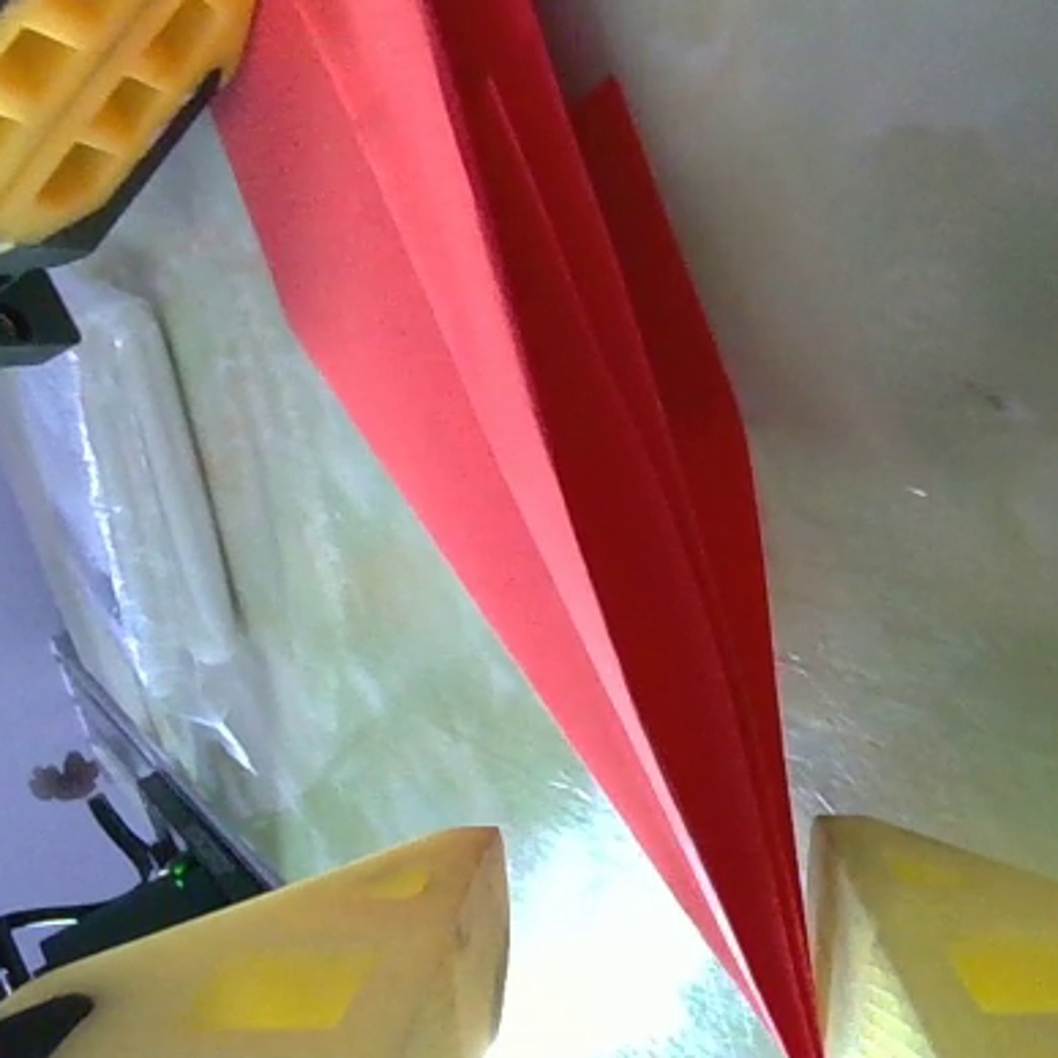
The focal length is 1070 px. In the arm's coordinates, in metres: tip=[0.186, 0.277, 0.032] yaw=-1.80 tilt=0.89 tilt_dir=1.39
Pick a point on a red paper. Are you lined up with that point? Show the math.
Red paper: at (475, 263)
Where the gripper would land if it went straight down: (696, 846)
Error right in the image ~ -0.034 m
Error up in the image ~ 0.045 m
Image right, in the arm's axes = (cos(yaw), sin(yaw)) = (cos(-1.80), sin(-1.80)) = (-0.227, -0.974)
Image up, in the arm's axes = (-sin(yaw), cos(yaw)) = (0.974, -0.227)
Move = error right * image right + error up * image up = -0.034 * (-0.227, -0.974) + 0.045 * (0.974, -0.227) = (0.052, 0.023) m
Goal = tip + move = (0.186, 0.277) + (0.052, 0.023) = (0.238, 0.300) m
Distance to move = sqrt(0.052**2 + 0.023**2) = 0.057 m
Lined up (within 0.02 m)? 0.057 >= 0.02, so no
